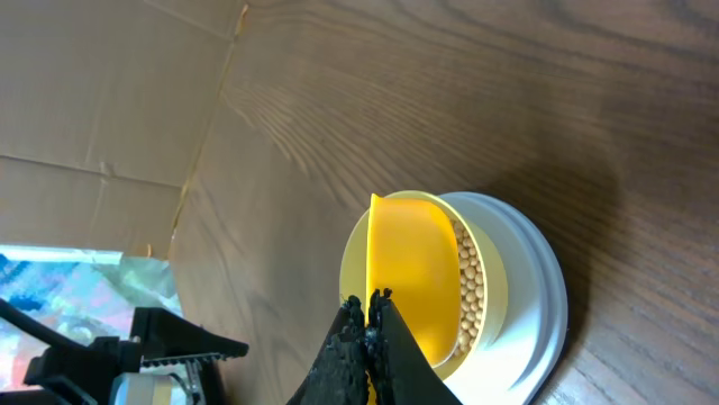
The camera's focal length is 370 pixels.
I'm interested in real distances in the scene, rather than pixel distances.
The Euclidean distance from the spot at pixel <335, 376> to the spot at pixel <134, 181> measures thirty-seven inches.
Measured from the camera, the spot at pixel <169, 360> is ten inches away.
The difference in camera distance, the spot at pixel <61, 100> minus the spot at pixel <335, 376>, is twenty-six inches.
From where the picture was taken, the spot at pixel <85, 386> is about six inches away.
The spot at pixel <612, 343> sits eight inches from the camera.
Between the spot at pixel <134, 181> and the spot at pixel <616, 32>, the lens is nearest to the spot at pixel <616, 32>.
